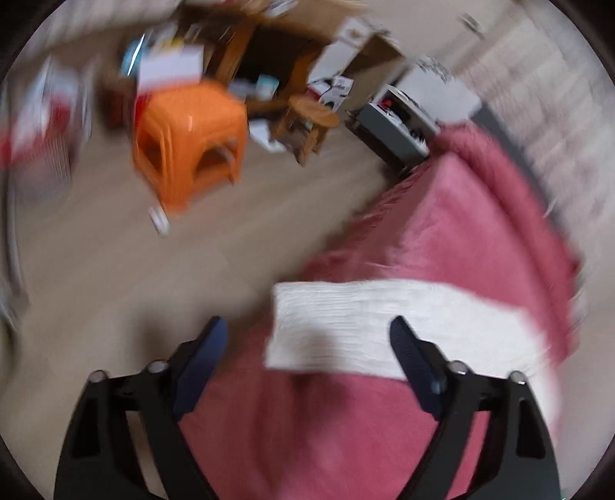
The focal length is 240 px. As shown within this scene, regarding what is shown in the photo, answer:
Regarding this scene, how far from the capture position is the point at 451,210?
39.1 cm

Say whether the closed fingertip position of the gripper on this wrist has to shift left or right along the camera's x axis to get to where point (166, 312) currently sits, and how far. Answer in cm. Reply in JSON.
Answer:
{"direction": "left", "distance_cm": 33.9}

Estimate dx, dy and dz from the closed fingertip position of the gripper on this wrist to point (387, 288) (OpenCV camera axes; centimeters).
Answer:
(7.3, -0.7, 7.2)

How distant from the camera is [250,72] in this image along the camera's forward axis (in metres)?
0.90

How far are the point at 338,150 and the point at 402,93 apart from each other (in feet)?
2.65

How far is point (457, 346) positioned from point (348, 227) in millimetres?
786

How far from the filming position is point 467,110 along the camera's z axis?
114.4 cm

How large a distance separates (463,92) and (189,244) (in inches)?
75.17

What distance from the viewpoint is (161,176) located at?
0.55 m

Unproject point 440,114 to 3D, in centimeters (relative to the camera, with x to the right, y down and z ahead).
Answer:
(96.8, -103.7, 126.9)

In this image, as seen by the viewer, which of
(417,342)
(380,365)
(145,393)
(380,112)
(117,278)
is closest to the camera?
(145,393)

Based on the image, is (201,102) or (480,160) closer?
(201,102)

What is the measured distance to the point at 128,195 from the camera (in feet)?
1.82

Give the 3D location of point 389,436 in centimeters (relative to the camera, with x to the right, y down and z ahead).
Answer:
(5.7, 12.3, 12.1)

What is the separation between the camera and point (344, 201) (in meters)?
1.03

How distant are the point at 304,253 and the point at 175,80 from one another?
0.73 m

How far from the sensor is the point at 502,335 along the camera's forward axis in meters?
0.24

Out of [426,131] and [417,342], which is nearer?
[417,342]

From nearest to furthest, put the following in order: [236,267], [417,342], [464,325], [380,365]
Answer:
[417,342] < [380,365] < [464,325] < [236,267]

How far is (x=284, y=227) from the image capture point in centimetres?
79.6

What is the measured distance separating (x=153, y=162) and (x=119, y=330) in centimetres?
49.0

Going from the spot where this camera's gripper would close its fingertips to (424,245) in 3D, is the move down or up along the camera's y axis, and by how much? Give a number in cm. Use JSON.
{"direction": "up", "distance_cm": 5.1}

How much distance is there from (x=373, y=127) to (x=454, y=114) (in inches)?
25.90

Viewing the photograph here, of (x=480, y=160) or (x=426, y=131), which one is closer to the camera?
(x=480, y=160)

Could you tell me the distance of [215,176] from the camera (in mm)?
692

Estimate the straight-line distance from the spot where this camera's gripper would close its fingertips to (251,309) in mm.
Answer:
505

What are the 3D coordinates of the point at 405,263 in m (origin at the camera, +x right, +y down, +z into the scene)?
(0.114, 0.006, 0.256)
